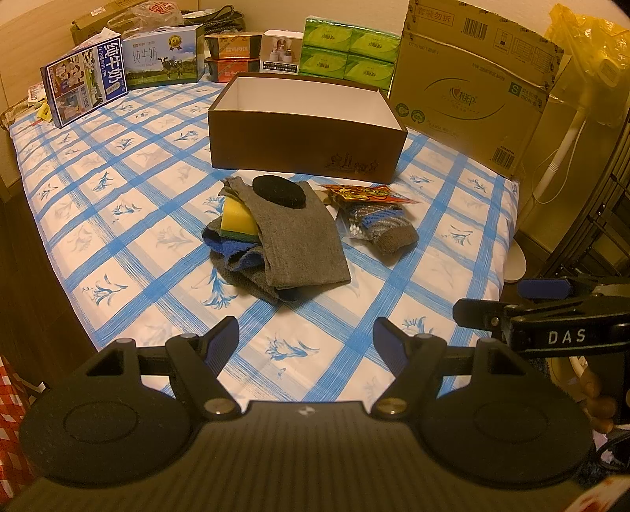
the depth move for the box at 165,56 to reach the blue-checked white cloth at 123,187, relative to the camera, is closer
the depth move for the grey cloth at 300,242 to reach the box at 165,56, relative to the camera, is farther
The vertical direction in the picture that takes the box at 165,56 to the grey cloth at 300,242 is down.
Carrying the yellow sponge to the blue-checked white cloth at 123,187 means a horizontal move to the left in the frame.
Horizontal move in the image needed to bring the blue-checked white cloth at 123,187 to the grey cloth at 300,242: right.
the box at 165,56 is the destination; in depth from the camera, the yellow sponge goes farther
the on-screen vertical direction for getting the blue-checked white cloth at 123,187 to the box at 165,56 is up
